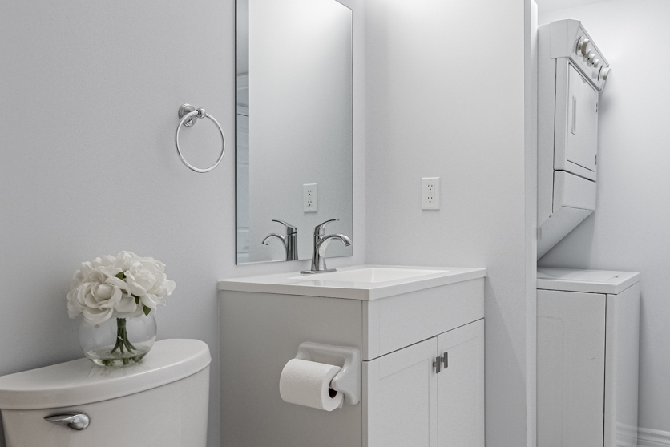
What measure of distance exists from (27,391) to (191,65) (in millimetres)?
898

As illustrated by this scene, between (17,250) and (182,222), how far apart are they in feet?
1.40

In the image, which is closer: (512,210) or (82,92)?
(82,92)

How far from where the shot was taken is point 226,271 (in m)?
1.72

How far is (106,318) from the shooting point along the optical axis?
1182 mm

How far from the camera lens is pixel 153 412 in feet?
3.89

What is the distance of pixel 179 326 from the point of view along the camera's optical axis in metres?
1.57

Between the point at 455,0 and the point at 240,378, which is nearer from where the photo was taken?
the point at 240,378

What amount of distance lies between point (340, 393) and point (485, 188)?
0.97 metres

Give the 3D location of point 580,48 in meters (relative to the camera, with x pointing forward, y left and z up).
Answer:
(2.39, -0.98, 0.70)

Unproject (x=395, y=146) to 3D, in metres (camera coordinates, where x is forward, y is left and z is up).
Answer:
(2.26, -0.23, 0.29)

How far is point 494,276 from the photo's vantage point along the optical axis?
205cm

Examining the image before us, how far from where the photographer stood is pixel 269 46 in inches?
73.1

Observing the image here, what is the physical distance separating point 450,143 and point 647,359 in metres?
1.53

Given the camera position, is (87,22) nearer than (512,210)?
Yes

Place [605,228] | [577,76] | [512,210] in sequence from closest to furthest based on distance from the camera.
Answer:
[512,210] < [577,76] < [605,228]

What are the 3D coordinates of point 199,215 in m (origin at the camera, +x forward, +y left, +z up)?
(1.63, 0.36, 0.02)

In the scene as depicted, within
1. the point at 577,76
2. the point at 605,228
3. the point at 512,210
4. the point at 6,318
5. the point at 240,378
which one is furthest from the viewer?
the point at 605,228

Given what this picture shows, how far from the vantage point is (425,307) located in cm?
167

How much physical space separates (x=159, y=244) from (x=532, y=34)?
4.80 feet

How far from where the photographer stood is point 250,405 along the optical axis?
5.32ft

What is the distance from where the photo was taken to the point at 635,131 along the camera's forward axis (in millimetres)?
2826

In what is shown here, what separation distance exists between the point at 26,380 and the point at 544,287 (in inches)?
71.7
